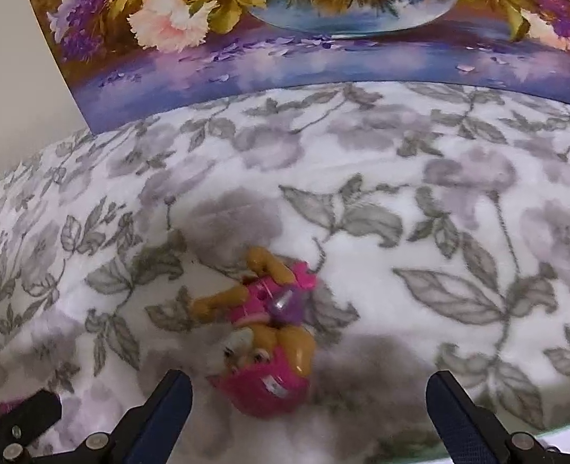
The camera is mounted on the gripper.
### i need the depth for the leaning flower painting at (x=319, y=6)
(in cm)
Roughly 21.9 centimetres.

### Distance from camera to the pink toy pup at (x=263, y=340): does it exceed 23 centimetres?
Nope.

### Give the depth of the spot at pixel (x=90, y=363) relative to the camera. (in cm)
Roughly 16.7 centimetres.

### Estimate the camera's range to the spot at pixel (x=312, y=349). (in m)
Roughly 0.123 metres.

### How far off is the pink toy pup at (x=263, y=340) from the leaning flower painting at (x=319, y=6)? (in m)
Roughly 0.251 metres.

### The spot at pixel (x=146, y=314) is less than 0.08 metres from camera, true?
Nope.

